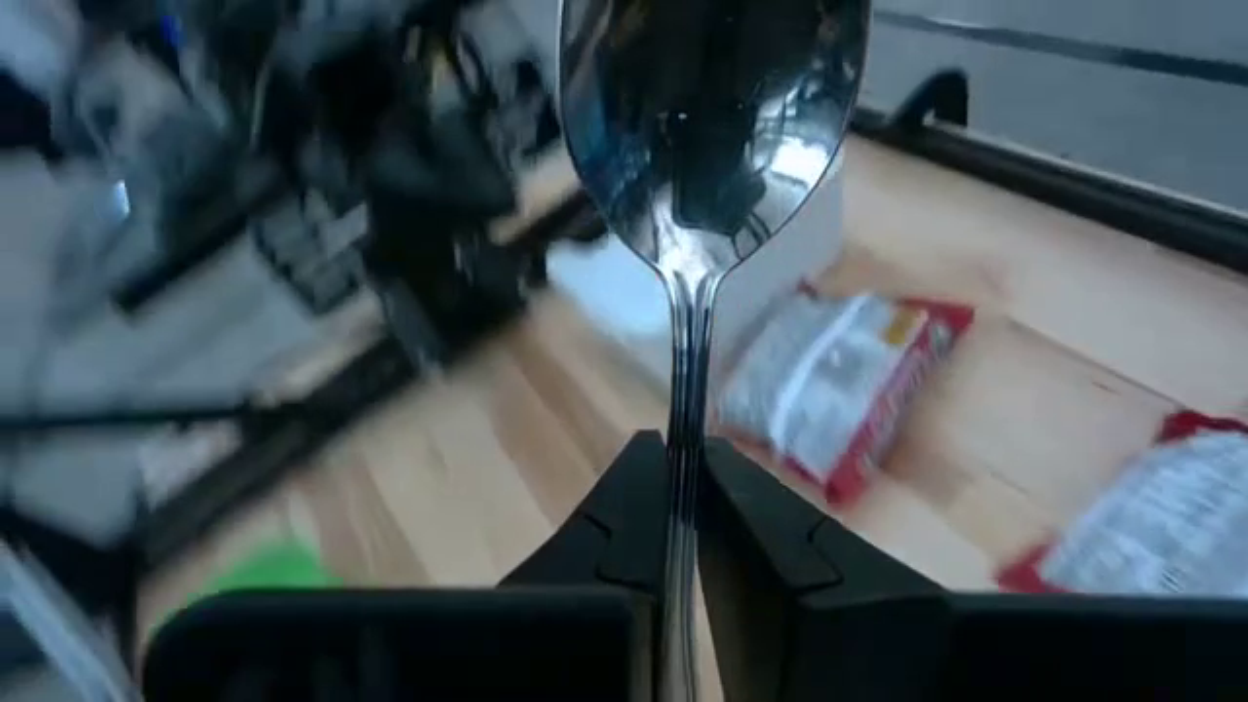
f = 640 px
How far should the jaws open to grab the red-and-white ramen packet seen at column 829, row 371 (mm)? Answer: 103 mm.
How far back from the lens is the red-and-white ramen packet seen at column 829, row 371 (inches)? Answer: 14.5 in.
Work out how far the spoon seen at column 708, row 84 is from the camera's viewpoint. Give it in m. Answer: 0.082 m.
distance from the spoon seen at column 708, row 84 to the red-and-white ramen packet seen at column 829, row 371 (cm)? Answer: 31.0 cm.
